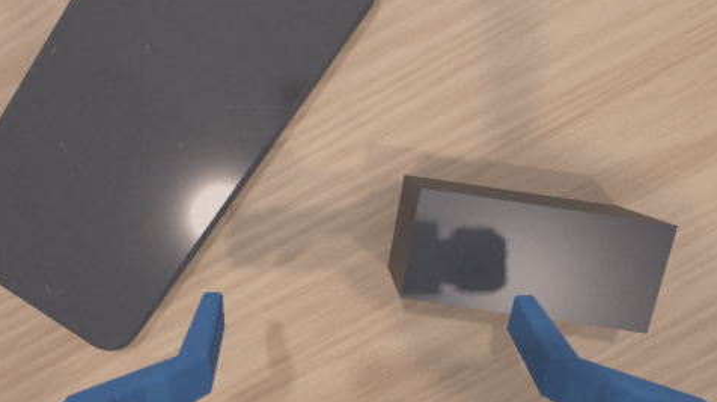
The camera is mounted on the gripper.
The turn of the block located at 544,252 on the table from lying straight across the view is 9°.
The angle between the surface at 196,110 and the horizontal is 0°.
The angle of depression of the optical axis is 79°.
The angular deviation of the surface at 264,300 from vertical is 90°.
